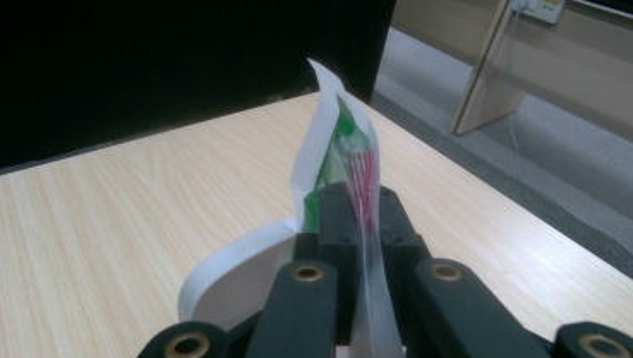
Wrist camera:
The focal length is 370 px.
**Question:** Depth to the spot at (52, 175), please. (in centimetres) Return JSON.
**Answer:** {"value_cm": 41.4}

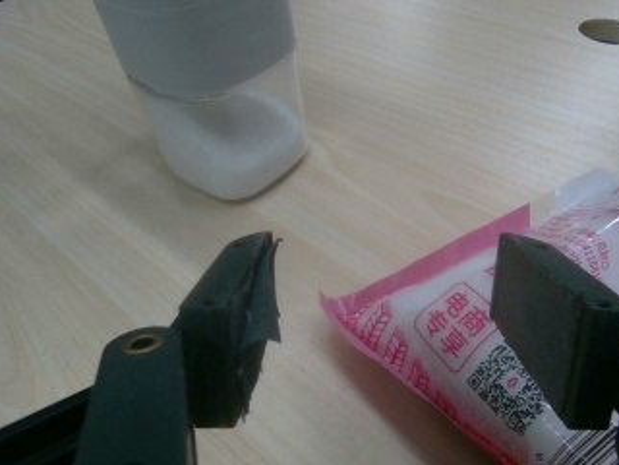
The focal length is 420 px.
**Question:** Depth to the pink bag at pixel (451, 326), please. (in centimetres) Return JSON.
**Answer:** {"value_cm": 13.2}

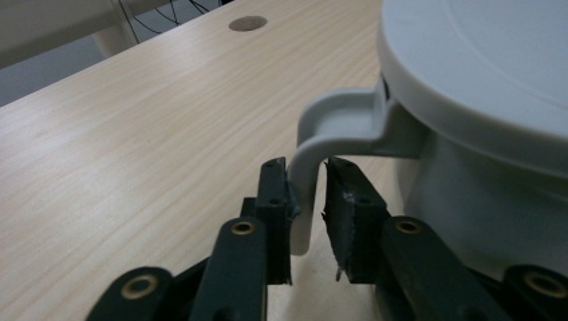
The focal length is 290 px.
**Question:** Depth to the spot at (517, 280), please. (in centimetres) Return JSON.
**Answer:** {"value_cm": 5.6}

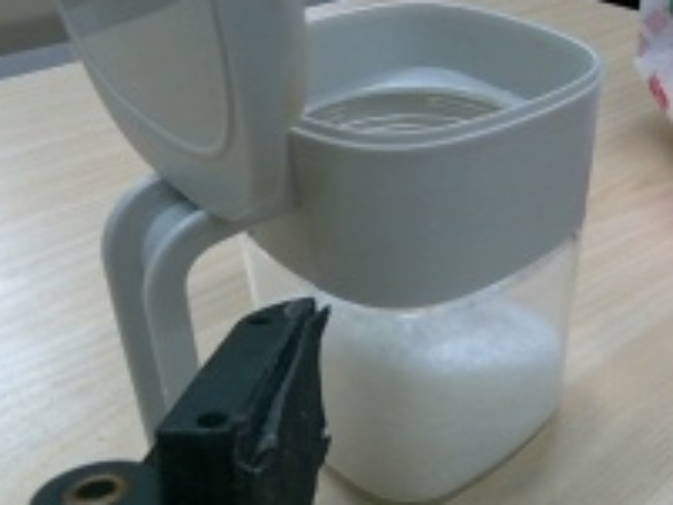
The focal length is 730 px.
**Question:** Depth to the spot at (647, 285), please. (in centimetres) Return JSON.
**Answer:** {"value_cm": 25.2}

